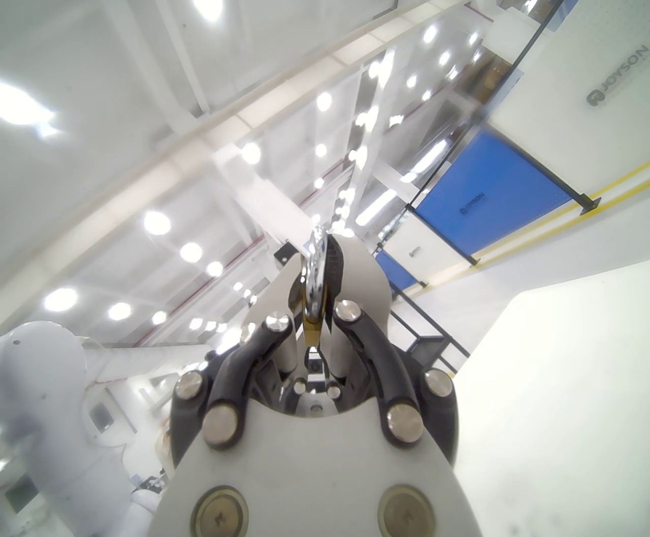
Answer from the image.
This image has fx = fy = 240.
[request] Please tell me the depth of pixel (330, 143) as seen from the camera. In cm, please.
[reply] Around 494.5 cm.
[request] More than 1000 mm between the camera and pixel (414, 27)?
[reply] Yes.
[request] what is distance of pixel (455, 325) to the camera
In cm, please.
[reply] Around 242.2 cm.
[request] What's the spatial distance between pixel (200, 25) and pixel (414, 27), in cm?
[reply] Around 314.4 cm.
